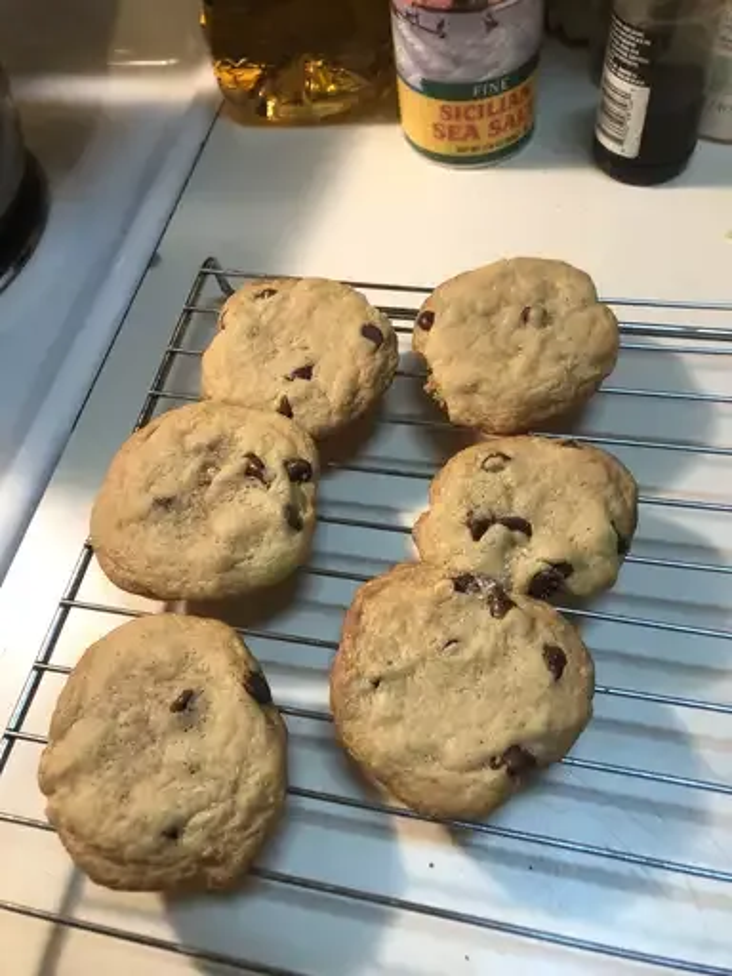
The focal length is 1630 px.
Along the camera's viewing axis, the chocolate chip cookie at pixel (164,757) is 19.4 in out.
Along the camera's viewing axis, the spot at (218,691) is 19.8 in out.
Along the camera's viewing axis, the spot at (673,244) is 24.6 in out.
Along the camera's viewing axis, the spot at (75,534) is 22.9 in out.
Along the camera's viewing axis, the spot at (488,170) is 25.9 in out.
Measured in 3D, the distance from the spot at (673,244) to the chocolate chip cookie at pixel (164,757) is 11.1 in.
